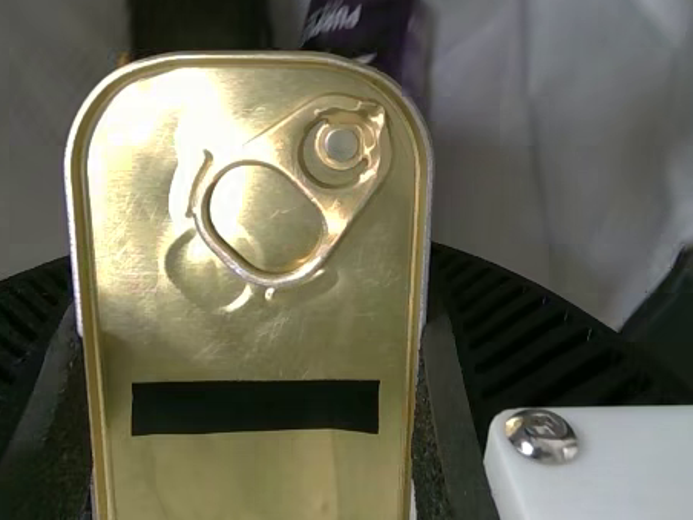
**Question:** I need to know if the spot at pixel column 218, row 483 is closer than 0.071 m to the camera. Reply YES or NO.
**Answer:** NO

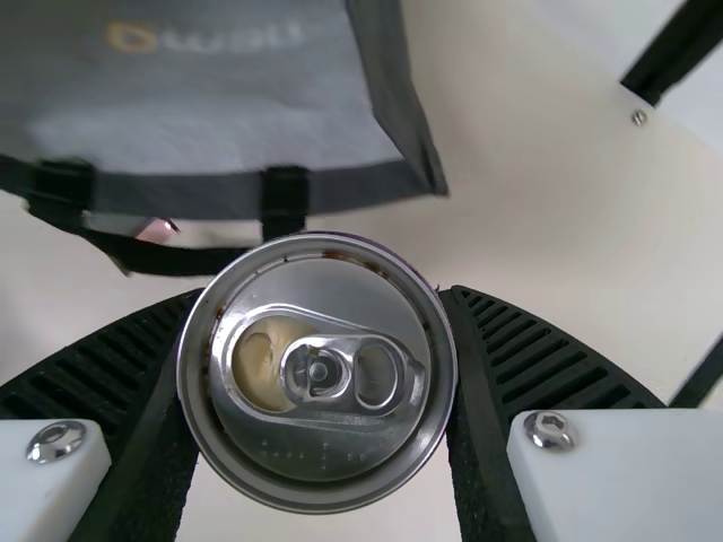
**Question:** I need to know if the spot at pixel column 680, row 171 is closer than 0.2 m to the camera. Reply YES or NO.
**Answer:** NO

